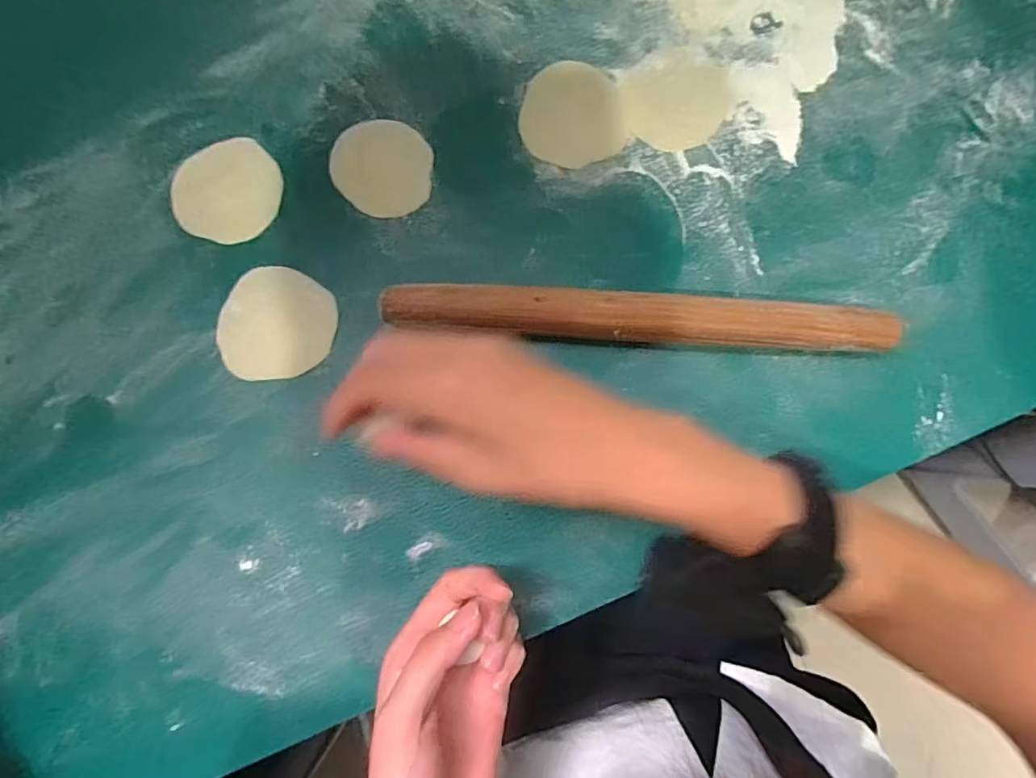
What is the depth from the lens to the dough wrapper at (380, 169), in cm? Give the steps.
Edges: (328, 168), (433, 168)
Actual size across the line of sight ≈ 6.3 cm
Apparent size = 433 - 328 = 105 px
Focal length ≈ 550 px
Depth = focal length × actual size / apparent size = 550 × 6.3 / 105 = 33.0 cm
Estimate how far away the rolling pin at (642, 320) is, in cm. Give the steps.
Edges: (380, 304), (905, 333)
Actual size across the line of sight ≈ 29.2 cm
Apparent size = √((905 - 380)² + (333 - 304)²) = 526 px
Depth = focal length × actual size / apparent size = 550 × 29.2 / 526 = 30.5 cm
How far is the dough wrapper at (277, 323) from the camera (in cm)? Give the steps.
Edges: (216, 323), (338, 323)
Actual size across the line of sight ≈ 7.1 cm
Apparent size = 338 - 216 = 122 px
Depth = focal length × actual size / apparent size = 550 × 7.1 / 122 = 32.0 cm
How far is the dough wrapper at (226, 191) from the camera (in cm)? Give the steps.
Edges: (169, 191), (283, 191)
Actual size across the line of sight ≈ 6.8 cm
Apparent size = 283 - 169 = 114 px
Depth = focal length × actual size / apparent size = 550 × 6.8 / 114 = 32.8 cm
